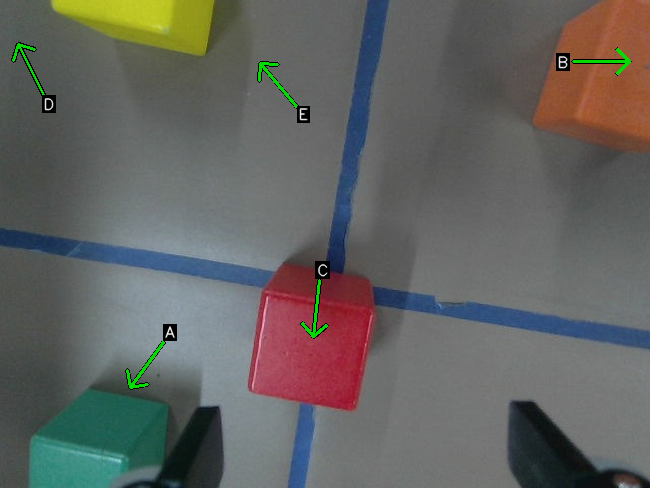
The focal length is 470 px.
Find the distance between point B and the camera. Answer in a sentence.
Its depth is about 17.5 cm.
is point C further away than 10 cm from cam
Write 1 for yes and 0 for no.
1
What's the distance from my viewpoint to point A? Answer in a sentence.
That's 26.5 cm.
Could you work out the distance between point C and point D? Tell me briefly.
Around 20.6 cm, point to point.
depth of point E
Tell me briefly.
Somewhere near 22.9 cm.
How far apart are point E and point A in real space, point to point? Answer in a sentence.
They're about 18.9 cm apart.
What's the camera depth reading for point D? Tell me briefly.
Somewhere near 23.4 cm.
